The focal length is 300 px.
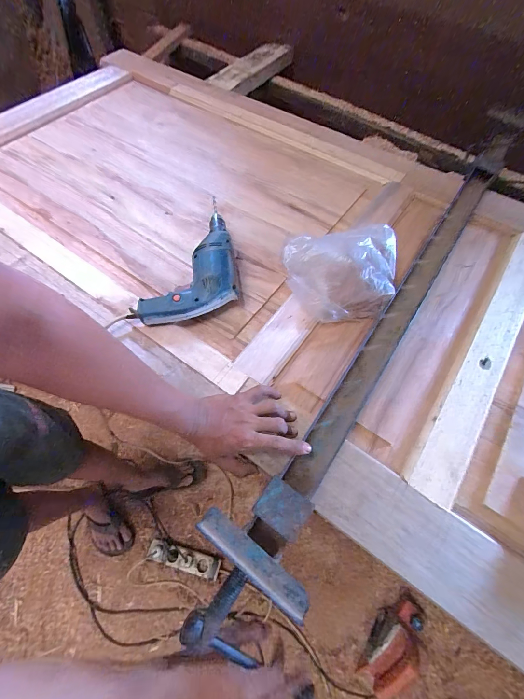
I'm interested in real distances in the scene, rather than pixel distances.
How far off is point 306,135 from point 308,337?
2.143ft

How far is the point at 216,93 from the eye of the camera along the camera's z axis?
0.954 meters

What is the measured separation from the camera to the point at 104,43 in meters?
1.953

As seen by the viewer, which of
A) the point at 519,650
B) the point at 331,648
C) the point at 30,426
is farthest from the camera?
the point at 331,648

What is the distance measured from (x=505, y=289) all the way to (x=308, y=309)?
42.0 cm

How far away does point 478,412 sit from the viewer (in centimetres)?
47.7

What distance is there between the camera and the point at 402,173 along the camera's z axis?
2.544 ft

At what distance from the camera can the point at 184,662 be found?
0.356 m

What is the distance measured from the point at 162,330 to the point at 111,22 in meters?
2.448

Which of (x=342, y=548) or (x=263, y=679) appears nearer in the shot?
(x=263, y=679)

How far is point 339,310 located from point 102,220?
56.4 centimetres

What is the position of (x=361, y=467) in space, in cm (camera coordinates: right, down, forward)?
(14.1, 16.8, 43.0)

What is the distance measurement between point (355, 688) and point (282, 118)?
1.726 meters

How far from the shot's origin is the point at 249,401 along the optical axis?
1.421ft

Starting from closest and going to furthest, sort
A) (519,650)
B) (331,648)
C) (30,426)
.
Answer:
(519,650) → (30,426) → (331,648)

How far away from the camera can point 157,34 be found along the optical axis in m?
1.664

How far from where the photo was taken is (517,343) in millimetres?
547

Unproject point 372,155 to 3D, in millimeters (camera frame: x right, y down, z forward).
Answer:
(298, -524, 815)

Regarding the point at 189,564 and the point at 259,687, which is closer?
the point at 259,687

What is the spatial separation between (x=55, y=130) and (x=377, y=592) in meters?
1.818

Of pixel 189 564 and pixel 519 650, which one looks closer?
pixel 519 650

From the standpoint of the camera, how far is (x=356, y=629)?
1.019 meters

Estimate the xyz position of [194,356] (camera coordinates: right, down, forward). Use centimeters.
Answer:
(-11.3, 1.2, 50.3)
